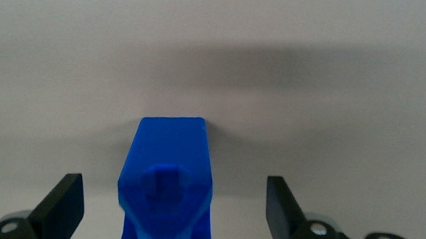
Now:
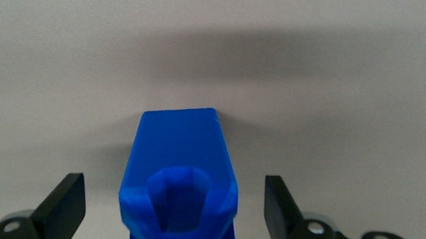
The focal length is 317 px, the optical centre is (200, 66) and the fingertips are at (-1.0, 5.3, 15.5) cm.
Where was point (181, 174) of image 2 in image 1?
[169, 171]
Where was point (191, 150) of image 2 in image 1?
[179, 151]
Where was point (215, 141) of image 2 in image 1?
[200, 145]
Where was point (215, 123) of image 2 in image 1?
[203, 130]
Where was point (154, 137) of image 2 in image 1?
[149, 139]
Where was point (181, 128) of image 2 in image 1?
[173, 133]
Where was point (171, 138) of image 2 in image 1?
[163, 141]
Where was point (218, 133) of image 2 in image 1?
[204, 139]
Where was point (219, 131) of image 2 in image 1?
[205, 137]
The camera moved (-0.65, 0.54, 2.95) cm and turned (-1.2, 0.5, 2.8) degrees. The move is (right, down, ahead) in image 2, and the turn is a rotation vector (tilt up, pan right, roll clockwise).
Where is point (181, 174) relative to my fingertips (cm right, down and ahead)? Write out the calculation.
Match in image 1: (169, 171)
Lens distortion: small
With the camera's turn undone = (169, 171) rotated by (1.2, -0.5, -2.8) degrees = (171, 165)
Disparity in x = 171 - 181 = -10 px
Pixels from centre = 171 - 200 = -29 px
Depth = (focal length * move right - pixels from centre * move ahead) / disparity = (317 * (-0.65) - (-29) * 2.95) / (-10) = (-206.05 - (-85.55)) / (-10) = -120.5 / (-10) = 12.1 cm
Right of the camera = (x - centre x) * depth / focal length = (181 - 200) * 12.1 / 317 = -0.7 cm
Down from the camera = (y - centre y) * depth / focal length = (174 - 66) * 12.1 / 317 = 4.1 cm
From the fingertips = (right, down, depth) - fingertips = (-0.7, 4.1, 12.1) - (-1.0, 5.3, 15.5) = (0.3, -1.2, -3.4) cm
Between the fingers? maybe
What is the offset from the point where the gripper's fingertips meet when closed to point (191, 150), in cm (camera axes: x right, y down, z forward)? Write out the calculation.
Match in image 1: (179, 151)
Lens distortion: small
With the camera's turn undone = (179, 151) rotated by (1.2, -0.5, -2.8) degrees = (180, 145)
Disparity in x = 180 - 191 = -11 px
Pixels from centre = 180 - 200 = -20 px
Depth = (focal length * move right - pixels from centre * move ahead) / disparity = (317 * (-0.65) - (-20) * 2.95) / (-11) = (-206.05 - (-59)) / (-11) = -147.05 / (-11) = 13.4 cm
Right of the camera = (x - centre x) * depth / focal length = (191 - 200) * 13.4 / 317 = -0.4 cm
Down from the camera = (y - centre y) * depth / focal length = (150 - 66) * 13.4 / 317 = 3.6 cm
From the fingertips = (right, down, depth) - fingertips = (-0.4, 3.6, 13.4) - (-1.0, 5.3, 15.5) = (0.6, -1.7, -2.1) cm
Between the fingers? no
